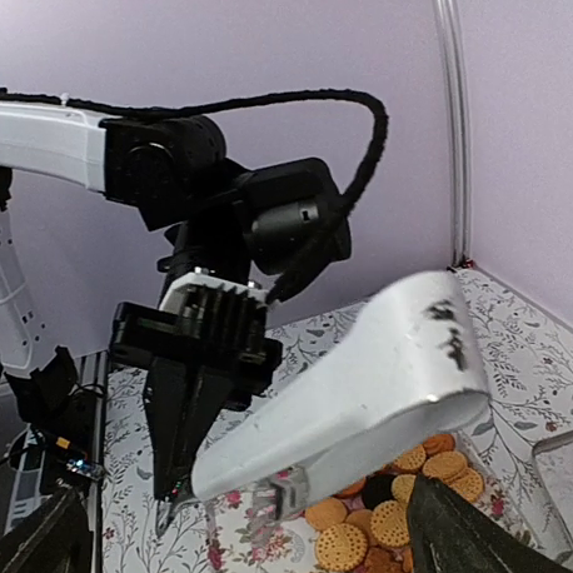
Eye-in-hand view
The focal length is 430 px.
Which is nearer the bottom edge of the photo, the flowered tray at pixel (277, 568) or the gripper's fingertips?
The flowered tray at pixel (277, 568).

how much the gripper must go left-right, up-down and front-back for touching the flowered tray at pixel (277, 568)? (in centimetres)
3.0 cm to the right, then 29.3 cm down, then 13.7 cm forward.

